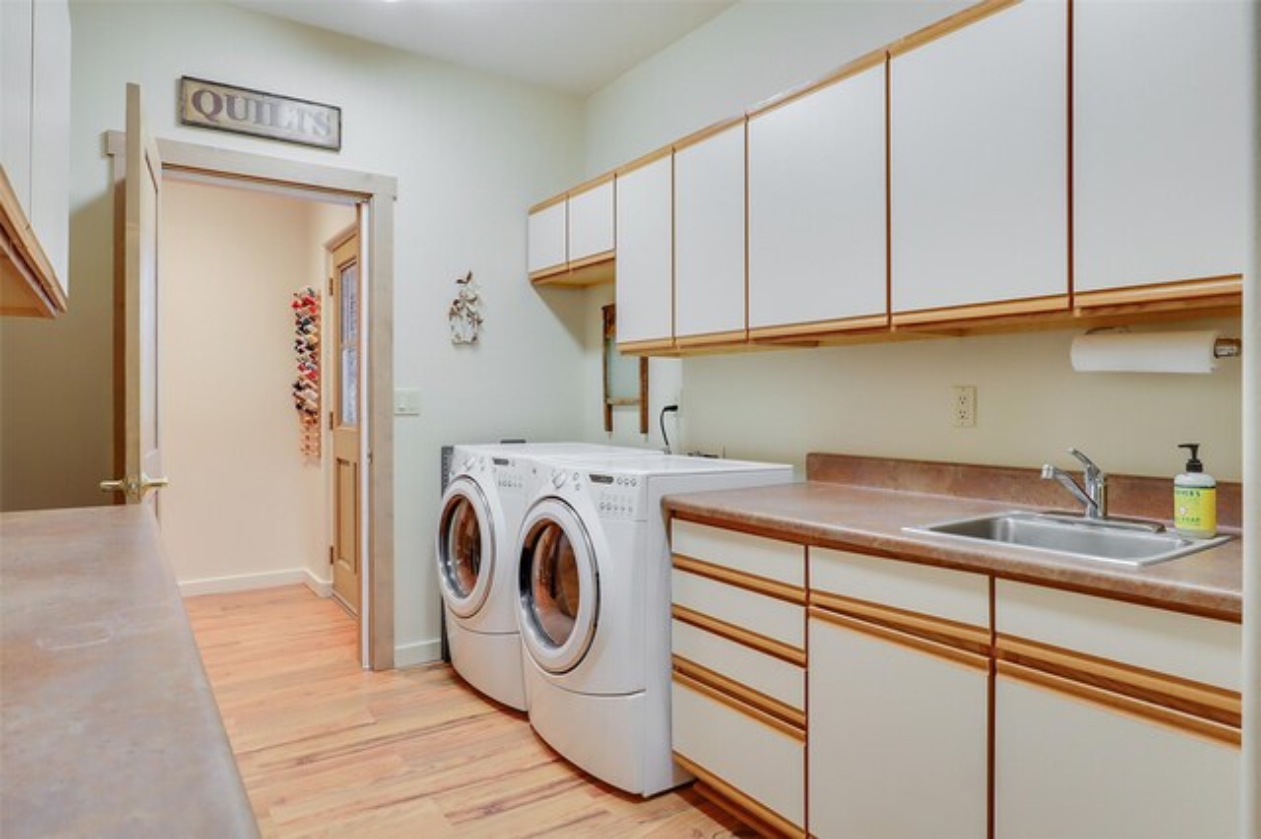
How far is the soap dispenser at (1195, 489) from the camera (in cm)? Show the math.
Edge pixels: (1196, 442), (1195, 536)
Real size ≈ 18.3 cm
Size in pixels = √((1196 − 1195)² + (536 − 442)²) = 94 px
Focal length ≈ 760 px
Depth = focal length × real size ÷ size in pixels = 760 × 18.3 ÷ 94 = 148.0 cm
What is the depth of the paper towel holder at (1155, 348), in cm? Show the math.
Edge pixels: (1070, 350), (1240, 352)
Real size ≈ 33.1 cm
Size in pixels = √((1240 − 1070)² + (352 − 350)²) = 170 px
Depth = focal length × real size ÷ size in pixels = 760 × 33.1 ÷ 170 = 148.0 cm
